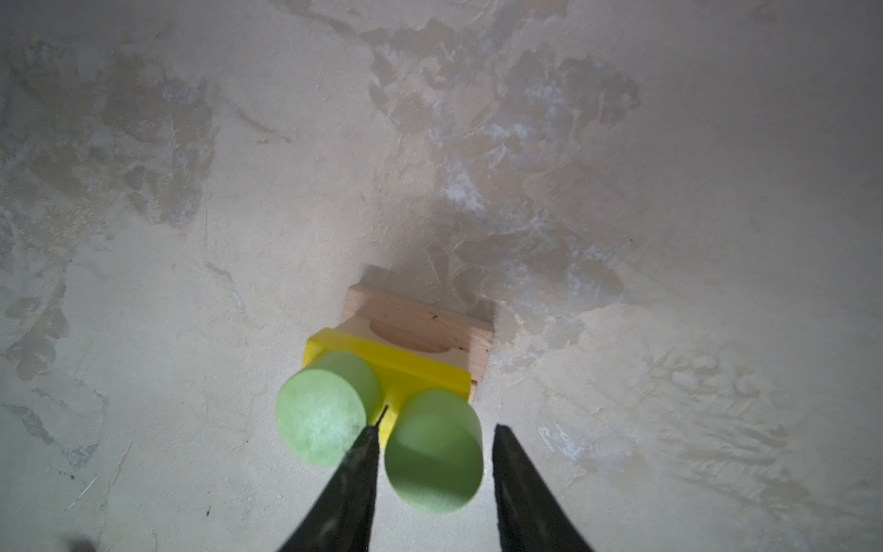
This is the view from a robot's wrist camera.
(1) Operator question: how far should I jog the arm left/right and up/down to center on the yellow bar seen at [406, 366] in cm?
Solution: Left: 0.9 centimetres; up: 1.0 centimetres
